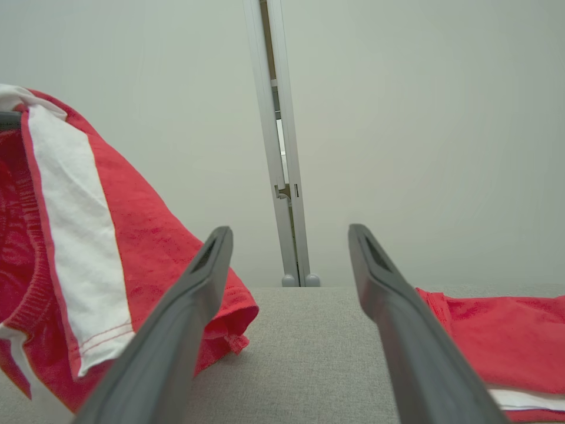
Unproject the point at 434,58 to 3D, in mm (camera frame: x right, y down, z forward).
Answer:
(326, -328, 613)

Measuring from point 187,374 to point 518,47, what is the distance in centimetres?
80.6

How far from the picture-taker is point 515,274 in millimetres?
695

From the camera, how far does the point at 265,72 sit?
0.699 meters

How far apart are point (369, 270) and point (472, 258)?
76.8cm

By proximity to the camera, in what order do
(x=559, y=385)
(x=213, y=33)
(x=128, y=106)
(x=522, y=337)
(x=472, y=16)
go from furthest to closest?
1. (x=128, y=106)
2. (x=213, y=33)
3. (x=472, y=16)
4. (x=522, y=337)
5. (x=559, y=385)

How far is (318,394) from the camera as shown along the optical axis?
29.9 centimetres

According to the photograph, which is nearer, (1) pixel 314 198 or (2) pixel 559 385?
(2) pixel 559 385

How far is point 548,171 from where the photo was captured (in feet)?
2.040

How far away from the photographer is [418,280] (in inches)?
29.73

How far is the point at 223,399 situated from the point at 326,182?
543 mm

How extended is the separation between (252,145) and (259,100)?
0.372ft

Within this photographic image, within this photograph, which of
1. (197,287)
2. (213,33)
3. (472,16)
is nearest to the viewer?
(197,287)

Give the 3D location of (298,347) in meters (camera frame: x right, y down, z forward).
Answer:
(0.021, 0.171, 0.367)

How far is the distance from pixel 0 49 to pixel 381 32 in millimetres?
1110

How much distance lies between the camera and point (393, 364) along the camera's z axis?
70 mm

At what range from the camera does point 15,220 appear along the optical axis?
213 millimetres

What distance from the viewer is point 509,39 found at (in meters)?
0.574

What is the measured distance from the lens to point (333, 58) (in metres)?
0.657

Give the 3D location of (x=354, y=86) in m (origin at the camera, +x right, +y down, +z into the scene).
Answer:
(0.165, -0.287, 0.665)

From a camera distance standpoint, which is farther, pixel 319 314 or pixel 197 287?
pixel 319 314

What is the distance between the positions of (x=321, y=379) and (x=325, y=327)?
8.9 centimetres

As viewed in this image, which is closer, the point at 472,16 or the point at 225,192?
the point at 472,16
